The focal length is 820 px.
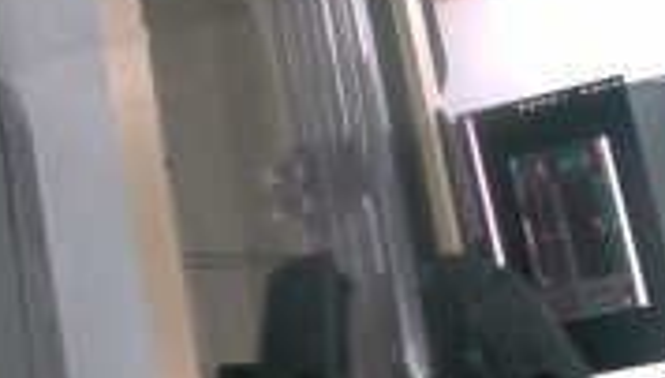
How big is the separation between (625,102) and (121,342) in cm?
156.6

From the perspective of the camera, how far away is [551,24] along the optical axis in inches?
170.31

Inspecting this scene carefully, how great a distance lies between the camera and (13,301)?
0.273 m

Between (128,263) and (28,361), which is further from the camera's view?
(128,263)

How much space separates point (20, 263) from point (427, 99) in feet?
4.239

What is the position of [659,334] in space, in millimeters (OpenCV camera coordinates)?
(669, 300, 1651)

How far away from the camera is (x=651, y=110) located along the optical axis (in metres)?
4.152

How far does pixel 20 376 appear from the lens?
0.266m

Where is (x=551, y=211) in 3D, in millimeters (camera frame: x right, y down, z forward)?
(464, 51, 1740)

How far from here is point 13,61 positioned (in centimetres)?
31.2

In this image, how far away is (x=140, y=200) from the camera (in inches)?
15.37

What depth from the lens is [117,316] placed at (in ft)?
1.115

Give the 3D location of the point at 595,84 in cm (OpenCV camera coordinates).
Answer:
(55.1, -21.5, 174.3)

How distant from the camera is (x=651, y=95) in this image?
4158mm

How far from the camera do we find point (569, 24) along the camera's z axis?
430.5 centimetres

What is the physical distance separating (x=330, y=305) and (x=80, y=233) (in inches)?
10.18

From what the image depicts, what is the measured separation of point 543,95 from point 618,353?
0.564 meters

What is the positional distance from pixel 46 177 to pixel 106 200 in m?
0.046

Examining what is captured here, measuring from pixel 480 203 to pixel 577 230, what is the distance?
21.1cm
